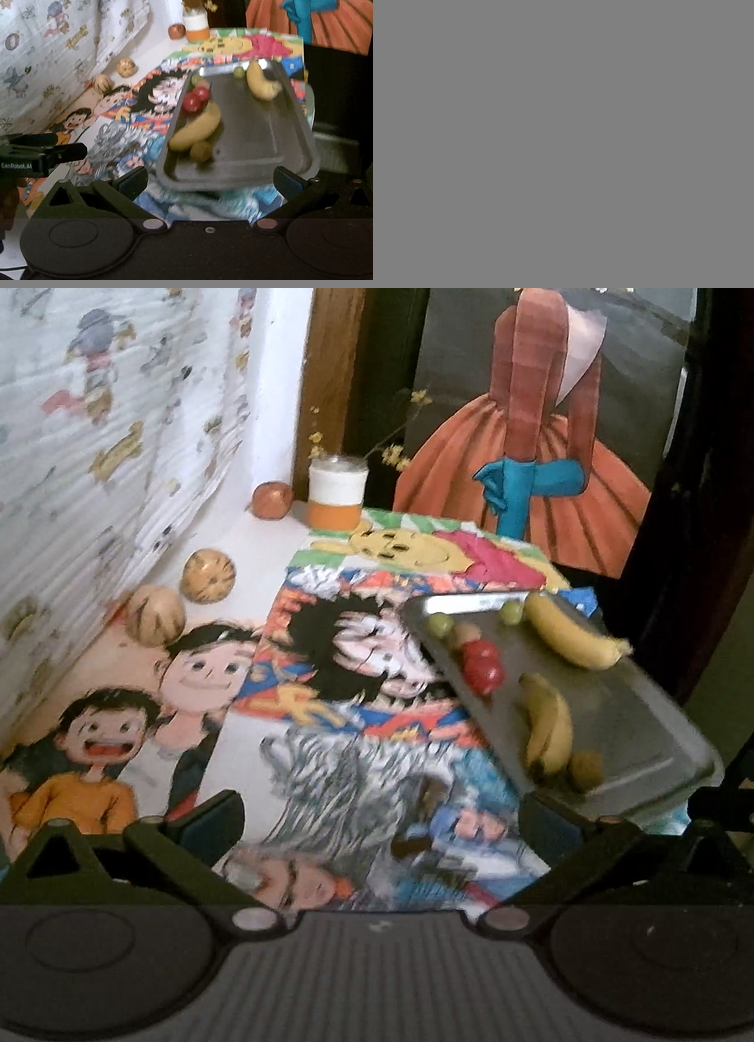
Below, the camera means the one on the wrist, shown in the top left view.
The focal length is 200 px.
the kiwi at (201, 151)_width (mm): 28
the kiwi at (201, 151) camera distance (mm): 241
